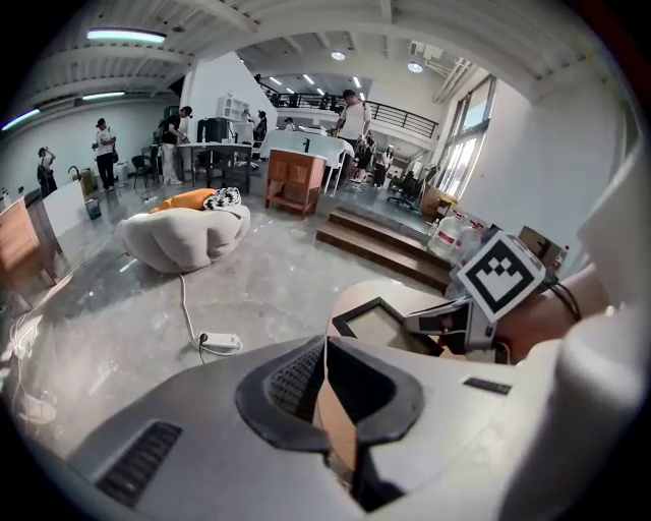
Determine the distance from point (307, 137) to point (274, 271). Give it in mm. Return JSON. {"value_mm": 1856}
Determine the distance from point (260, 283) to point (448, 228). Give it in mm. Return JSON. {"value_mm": 1982}
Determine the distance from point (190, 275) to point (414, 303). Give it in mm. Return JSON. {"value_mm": 1255}
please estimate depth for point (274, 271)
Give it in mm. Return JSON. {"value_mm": 1084}
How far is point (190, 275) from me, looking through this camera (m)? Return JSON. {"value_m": 0.839}
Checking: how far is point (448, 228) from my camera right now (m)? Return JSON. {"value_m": 1.484}
